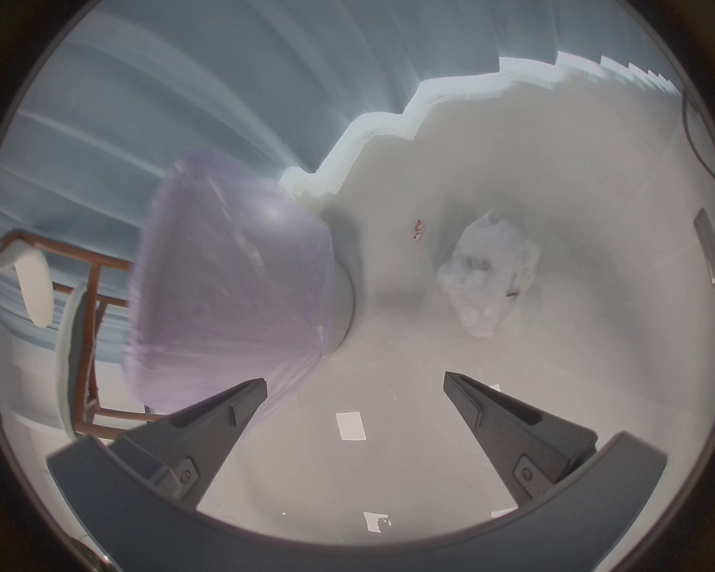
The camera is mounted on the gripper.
From where the picture was taken, the surface at (482,401) is about 6.3 centimeters away.
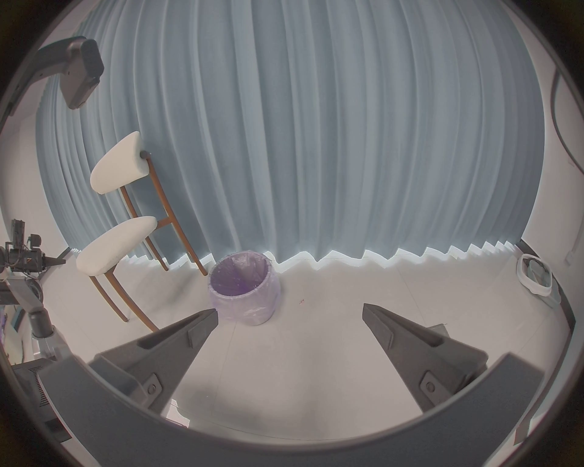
From where the picture was taken, the surface at (230,347) is about 48.9 centimeters away.
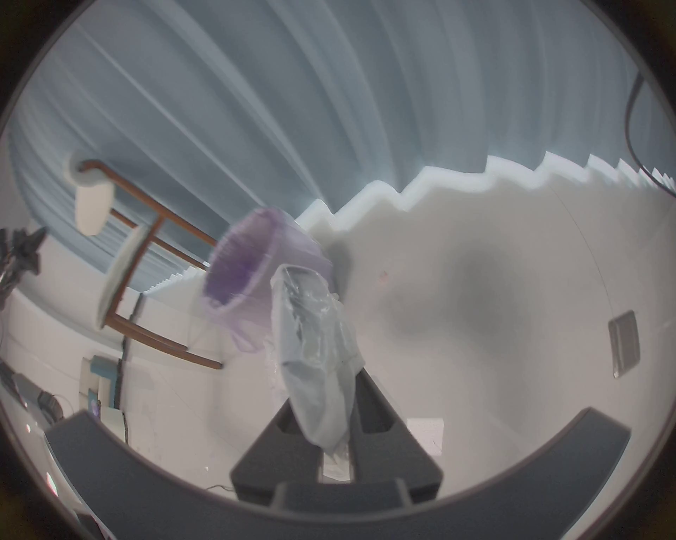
From where the picture was taken, the surface at (453,218) is about 39.8 centimeters away.
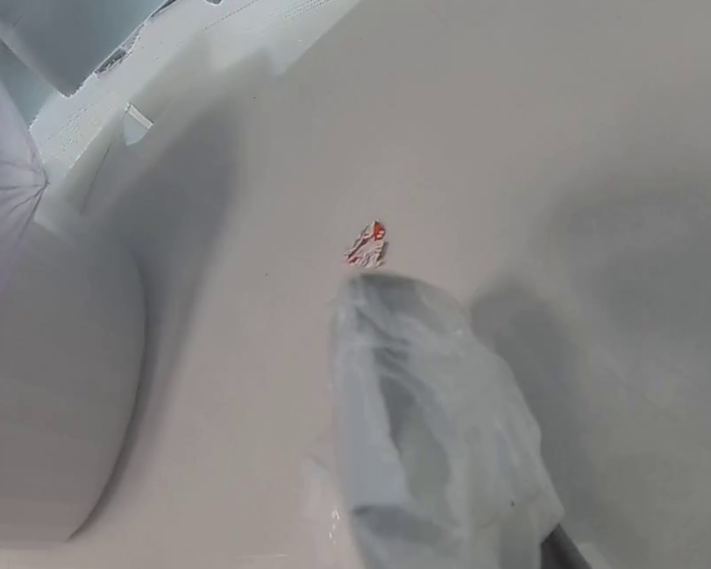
From where the picture was taken, the surface at (485,11) is about 20.1 centimeters away.
